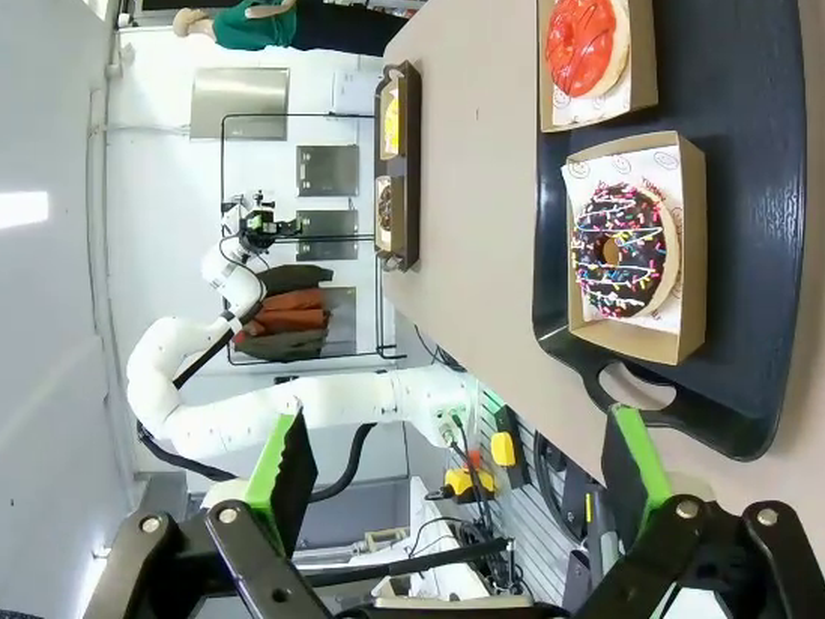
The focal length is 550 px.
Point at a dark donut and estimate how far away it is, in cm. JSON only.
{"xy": [618, 224], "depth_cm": 36.8}
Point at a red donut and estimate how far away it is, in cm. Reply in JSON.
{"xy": [588, 36], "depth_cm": 38.5}
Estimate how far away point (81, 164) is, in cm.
361.8
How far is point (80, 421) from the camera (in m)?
3.320
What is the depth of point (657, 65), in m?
0.363
